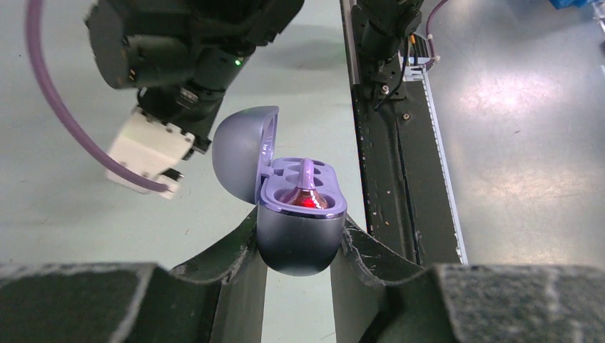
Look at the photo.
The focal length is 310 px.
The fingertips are 27 cm off the table.
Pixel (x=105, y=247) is 0 cm above the table.
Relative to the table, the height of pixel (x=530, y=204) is 0 cm.
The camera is 42 cm above the table.
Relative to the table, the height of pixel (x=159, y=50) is 24 cm.
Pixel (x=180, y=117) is 14 cm above the table.
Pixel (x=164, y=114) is 14 cm above the table.
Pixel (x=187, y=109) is 15 cm above the table.
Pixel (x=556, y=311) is 38 cm above the table.
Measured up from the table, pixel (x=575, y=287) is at 38 cm.
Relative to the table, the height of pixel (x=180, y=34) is 24 cm.
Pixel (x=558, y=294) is 38 cm above the table.
